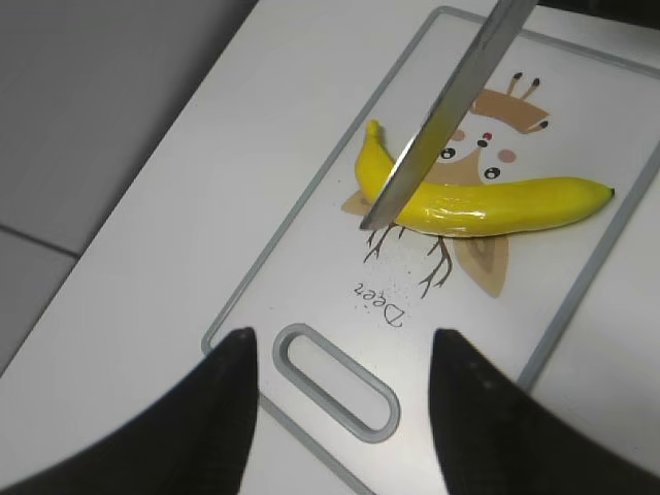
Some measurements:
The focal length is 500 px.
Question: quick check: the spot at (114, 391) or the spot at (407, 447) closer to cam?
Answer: the spot at (407, 447)

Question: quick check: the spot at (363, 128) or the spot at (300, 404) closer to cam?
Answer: the spot at (300, 404)

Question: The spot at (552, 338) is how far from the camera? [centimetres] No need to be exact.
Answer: 33 centimeters

